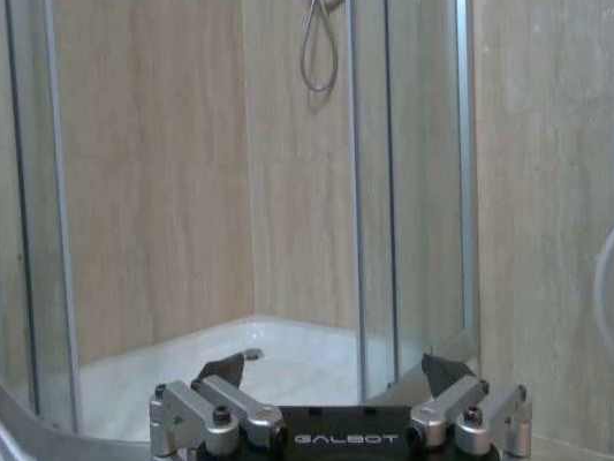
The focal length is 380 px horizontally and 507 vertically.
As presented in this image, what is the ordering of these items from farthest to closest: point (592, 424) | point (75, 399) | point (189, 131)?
point (189, 131)
point (592, 424)
point (75, 399)

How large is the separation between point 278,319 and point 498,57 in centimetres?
95.1

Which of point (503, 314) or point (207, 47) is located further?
point (207, 47)

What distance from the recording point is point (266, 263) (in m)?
1.462

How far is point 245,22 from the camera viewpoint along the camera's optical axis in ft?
4.927

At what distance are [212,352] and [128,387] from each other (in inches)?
11.20

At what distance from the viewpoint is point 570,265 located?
0.815 meters

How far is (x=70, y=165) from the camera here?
3.346 ft

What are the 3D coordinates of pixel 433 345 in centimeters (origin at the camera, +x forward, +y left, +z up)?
(80.6, -27.8, -18.8)

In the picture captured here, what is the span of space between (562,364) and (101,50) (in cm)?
138.0

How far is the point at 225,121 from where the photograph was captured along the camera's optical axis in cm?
144.2

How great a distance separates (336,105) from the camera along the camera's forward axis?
4.098 feet

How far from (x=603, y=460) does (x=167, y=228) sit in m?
1.259

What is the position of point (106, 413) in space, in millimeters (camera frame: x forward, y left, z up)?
(892, 481, -329)

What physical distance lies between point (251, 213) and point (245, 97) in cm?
35.1

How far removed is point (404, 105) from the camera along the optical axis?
2.373 ft

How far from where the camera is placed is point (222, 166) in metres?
1.425

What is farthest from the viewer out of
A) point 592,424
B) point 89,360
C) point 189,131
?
point 189,131

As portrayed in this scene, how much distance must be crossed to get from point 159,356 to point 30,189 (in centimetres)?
62.6

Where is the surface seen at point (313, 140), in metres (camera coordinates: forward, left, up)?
(1.307, -0.025, 0.237)

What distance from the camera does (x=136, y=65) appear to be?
3.921 feet

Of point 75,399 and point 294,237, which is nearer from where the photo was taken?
point 75,399

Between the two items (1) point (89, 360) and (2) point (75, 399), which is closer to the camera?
(2) point (75, 399)
